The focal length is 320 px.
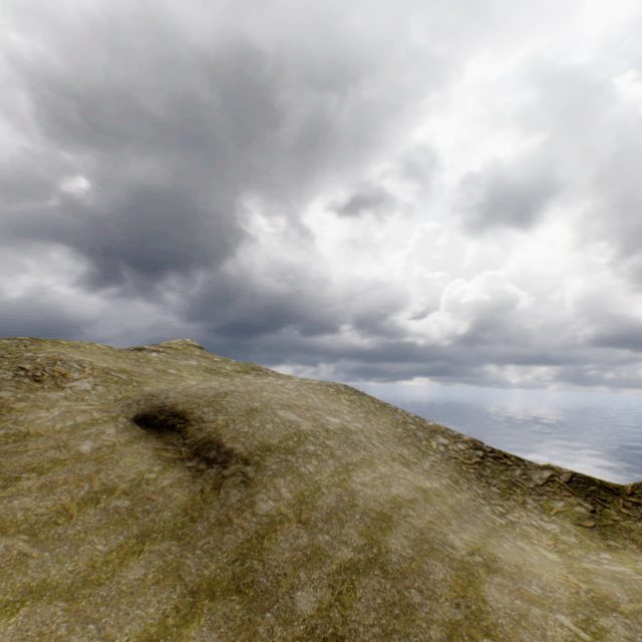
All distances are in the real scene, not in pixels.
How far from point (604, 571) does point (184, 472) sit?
17.8 metres

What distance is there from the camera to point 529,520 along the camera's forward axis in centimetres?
2244

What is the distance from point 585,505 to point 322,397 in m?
22.0

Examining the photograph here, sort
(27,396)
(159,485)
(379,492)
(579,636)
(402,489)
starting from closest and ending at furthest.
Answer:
(579,636), (159,485), (379,492), (402,489), (27,396)

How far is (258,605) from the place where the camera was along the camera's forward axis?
348 inches

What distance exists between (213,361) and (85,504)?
35.7 meters

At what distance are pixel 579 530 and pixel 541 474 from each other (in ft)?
18.5

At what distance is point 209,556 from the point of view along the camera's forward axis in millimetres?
10156

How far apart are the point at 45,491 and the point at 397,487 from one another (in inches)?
570

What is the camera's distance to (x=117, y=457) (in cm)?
1455

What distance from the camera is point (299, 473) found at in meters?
14.7

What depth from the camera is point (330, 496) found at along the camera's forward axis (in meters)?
13.5

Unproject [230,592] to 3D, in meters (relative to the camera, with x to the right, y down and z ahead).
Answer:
(-2.58, 7.71, 9.12)

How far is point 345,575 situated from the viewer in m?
9.82

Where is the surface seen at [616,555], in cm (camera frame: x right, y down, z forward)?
(1724, 1367, 1873)

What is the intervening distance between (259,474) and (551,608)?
1060 centimetres

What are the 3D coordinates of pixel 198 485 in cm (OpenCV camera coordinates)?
(-506, 675, 1321)

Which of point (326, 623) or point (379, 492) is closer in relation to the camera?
point (326, 623)

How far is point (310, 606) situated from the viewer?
8898 mm

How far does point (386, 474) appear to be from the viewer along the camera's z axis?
17.2 m

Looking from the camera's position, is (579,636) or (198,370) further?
(198,370)

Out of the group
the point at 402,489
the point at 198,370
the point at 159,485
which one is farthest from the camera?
the point at 198,370
